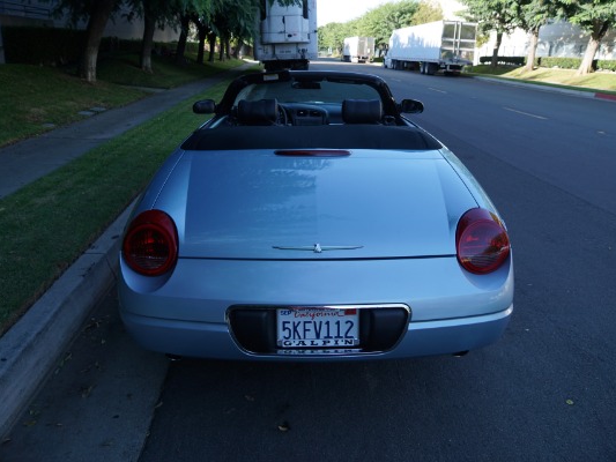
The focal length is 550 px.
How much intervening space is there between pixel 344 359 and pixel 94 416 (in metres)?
1.27

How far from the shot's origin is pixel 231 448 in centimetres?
249

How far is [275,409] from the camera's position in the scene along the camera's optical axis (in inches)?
110

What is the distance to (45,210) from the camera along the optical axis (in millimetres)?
5349

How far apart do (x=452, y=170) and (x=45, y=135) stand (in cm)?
895

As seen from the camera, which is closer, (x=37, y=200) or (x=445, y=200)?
(x=445, y=200)

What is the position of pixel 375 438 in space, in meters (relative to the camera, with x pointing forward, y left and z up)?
(2.57, -0.31, -0.96)

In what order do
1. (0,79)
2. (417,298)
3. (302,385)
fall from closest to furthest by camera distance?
(417,298)
(302,385)
(0,79)

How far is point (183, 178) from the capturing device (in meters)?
2.82

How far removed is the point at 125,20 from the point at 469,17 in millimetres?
31030

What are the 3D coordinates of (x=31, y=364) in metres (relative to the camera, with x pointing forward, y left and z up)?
(2.93, 1.46, -0.71)

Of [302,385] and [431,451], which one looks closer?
[431,451]

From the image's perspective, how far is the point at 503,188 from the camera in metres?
7.29

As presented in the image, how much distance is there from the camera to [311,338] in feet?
8.12

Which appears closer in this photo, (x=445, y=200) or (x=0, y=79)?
(x=445, y=200)

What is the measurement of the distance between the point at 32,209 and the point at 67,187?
90cm

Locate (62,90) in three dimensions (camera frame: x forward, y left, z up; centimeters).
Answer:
(1459, 645, 370)

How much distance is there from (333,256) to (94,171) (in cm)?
551

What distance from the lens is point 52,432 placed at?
8.49 feet

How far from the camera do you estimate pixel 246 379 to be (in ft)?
9.95

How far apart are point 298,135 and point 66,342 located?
188 cm

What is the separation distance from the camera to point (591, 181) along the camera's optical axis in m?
7.80

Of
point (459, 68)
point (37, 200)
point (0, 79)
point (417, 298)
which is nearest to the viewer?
point (417, 298)
